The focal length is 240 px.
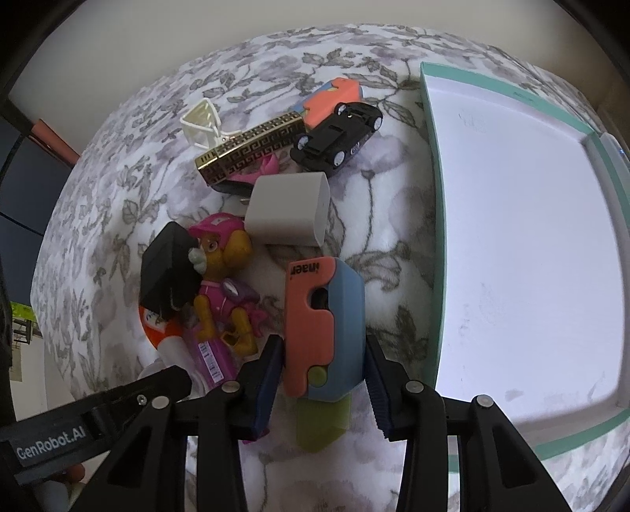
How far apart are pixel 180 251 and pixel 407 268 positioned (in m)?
0.134

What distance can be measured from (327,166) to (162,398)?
0.143 meters

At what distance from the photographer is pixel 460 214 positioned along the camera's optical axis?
130 millimetres

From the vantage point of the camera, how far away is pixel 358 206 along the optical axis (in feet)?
0.485

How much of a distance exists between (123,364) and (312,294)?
19.3cm

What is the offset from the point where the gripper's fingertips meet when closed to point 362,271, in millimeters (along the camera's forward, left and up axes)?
(8, -23, 40)

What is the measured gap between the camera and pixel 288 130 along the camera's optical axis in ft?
0.478

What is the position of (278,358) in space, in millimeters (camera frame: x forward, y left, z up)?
(106, 19, -37)

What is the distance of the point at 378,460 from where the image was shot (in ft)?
0.349

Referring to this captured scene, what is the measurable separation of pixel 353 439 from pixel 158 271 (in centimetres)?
14.9

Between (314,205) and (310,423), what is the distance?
112 millimetres

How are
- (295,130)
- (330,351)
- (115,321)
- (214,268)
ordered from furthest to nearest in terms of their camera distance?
(115,321)
(295,130)
(214,268)
(330,351)

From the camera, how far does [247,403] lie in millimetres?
73

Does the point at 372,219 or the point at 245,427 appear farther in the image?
the point at 372,219

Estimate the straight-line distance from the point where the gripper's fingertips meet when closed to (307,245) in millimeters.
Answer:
60

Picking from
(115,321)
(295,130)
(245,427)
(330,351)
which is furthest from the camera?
(115,321)

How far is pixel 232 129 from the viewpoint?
0.197 meters

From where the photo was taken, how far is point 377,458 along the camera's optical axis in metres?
0.107

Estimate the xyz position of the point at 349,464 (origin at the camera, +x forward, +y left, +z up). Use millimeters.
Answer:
(109, -17, -108)

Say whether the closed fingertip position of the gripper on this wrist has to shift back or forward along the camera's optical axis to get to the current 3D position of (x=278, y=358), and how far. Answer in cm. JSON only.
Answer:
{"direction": "back", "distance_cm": 2.3}

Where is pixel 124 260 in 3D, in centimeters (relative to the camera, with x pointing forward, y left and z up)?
(18.6, 19.7, 1.7)

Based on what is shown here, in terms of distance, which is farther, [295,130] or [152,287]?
[295,130]

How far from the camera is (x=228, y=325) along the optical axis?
0.133 m

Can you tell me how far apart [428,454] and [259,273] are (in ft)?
0.435

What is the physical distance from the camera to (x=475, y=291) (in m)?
0.118

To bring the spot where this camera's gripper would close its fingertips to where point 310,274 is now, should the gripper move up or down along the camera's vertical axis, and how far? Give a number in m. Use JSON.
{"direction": "up", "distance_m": 0.038}

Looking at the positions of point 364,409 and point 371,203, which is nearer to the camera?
point 364,409
